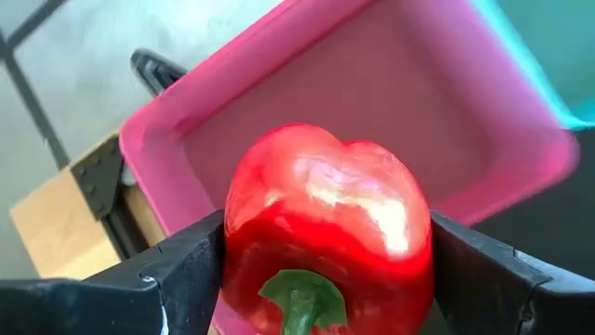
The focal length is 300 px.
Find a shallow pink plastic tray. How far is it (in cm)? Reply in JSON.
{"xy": [391, 71], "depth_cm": 23.8}
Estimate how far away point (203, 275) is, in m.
0.076
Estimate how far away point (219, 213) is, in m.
0.097
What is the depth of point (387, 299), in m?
0.080
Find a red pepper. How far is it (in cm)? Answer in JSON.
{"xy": [329, 234], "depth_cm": 7.4}
